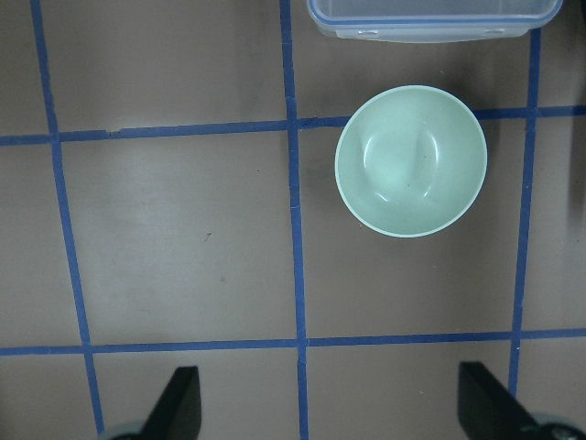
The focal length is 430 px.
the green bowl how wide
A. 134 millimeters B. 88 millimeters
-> A
